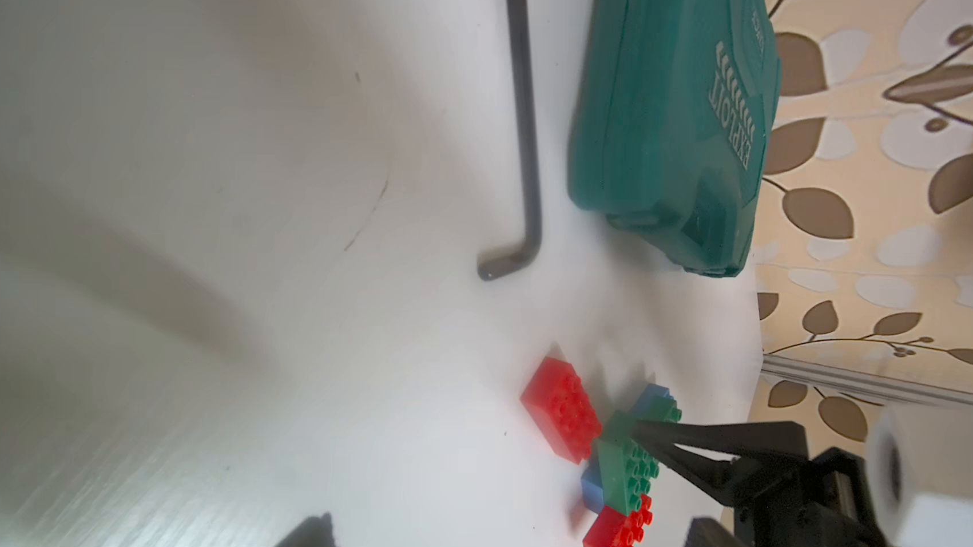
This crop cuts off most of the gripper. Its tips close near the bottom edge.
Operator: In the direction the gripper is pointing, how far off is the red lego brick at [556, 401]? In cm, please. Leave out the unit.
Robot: 11.4
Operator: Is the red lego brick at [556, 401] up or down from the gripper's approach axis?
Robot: down
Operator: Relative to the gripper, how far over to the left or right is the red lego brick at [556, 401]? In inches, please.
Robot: right: 1.0
